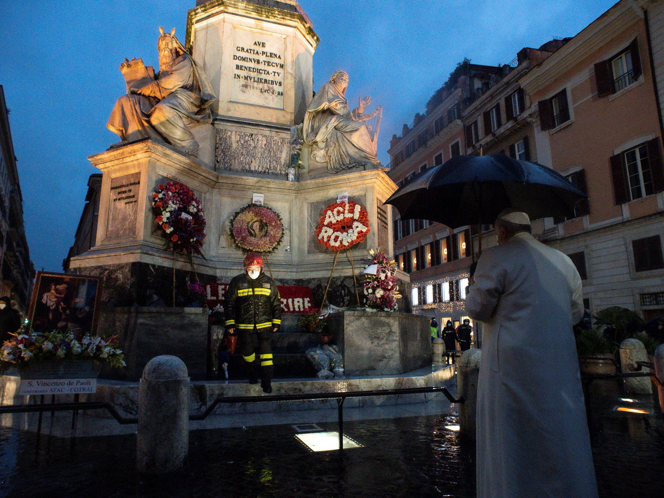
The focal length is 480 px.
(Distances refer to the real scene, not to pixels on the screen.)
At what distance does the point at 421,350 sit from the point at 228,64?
775 centimetres

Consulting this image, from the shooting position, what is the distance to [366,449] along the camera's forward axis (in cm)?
461

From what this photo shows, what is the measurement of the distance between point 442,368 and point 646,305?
1602cm

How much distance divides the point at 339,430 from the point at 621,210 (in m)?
21.8

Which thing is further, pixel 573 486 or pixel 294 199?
pixel 294 199

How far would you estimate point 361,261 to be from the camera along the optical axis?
939cm

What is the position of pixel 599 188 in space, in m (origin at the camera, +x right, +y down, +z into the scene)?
(12.80, -2.89, 23.21)

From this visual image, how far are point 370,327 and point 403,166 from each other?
1588 inches

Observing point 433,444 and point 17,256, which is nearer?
point 433,444

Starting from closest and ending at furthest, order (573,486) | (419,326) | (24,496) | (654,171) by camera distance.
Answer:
1. (573,486)
2. (24,496)
3. (419,326)
4. (654,171)

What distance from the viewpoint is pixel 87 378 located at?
17.3ft

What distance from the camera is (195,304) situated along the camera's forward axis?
820 centimetres

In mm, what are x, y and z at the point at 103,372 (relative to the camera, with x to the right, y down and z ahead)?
(-3280, 1777, 6763)

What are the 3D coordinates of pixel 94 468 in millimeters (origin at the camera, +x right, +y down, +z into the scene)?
(-1996, 1838, 3954)

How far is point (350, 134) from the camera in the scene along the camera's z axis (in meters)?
10.6

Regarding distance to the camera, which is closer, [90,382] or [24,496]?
[24,496]

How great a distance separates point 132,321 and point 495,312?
523 centimetres

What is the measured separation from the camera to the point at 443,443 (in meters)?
4.90

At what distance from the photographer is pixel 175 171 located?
29.5 ft

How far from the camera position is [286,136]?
36.3 ft

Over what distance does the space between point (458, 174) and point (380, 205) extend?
656 centimetres

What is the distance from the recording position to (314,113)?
10953mm

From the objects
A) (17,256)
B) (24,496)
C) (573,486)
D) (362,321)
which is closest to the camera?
(573,486)
